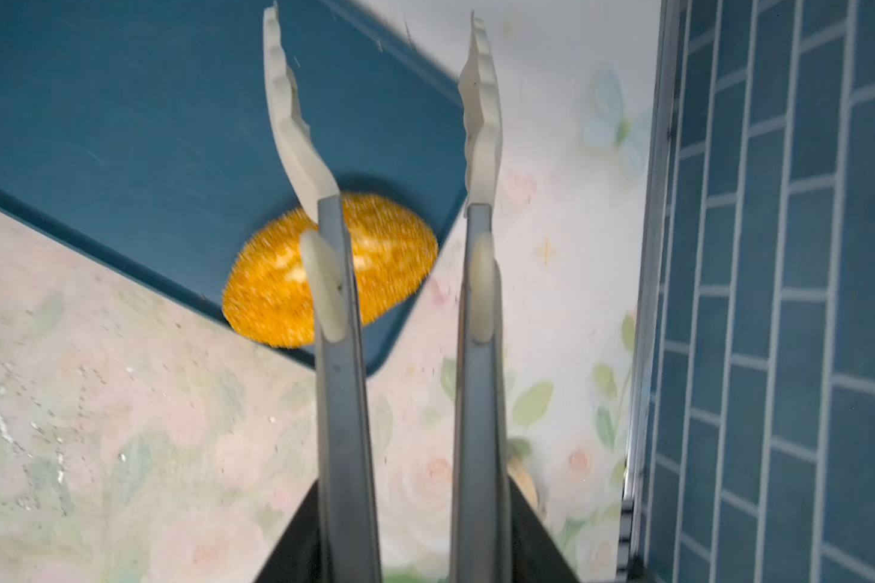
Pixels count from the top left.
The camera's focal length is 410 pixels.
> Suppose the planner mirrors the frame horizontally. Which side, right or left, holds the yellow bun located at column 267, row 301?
right
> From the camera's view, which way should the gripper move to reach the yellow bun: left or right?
left
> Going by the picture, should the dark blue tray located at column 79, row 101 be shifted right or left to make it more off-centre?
left
